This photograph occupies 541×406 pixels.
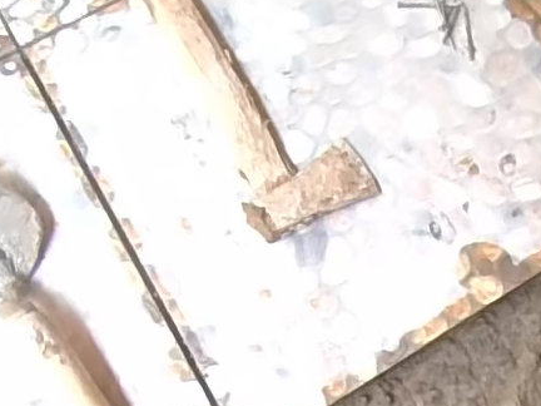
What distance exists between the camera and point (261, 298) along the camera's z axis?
586 millimetres

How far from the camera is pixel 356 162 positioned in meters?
0.612

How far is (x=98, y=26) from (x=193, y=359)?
313 mm

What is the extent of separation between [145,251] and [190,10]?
211mm

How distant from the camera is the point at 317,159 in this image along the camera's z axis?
2.003 feet

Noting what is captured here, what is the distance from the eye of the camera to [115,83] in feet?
2.174

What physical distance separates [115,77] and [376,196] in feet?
0.819

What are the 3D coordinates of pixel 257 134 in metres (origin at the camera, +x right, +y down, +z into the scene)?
(-0.011, -0.055, 0.609)

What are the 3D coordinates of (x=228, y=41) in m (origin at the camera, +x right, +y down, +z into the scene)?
(-0.037, -0.142, 0.671)

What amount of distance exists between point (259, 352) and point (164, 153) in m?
0.183

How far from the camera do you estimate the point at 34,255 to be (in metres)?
0.603

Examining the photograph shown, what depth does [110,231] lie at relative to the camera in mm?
612

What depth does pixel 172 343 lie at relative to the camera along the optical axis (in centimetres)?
57.6

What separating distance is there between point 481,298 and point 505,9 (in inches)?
10.40

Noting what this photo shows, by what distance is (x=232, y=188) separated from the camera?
2.010ft

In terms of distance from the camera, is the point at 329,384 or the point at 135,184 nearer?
the point at 329,384

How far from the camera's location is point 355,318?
1.882 ft

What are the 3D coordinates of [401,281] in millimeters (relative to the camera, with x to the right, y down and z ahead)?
(100, 60, 582)

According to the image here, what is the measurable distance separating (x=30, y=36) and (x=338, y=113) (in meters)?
0.286
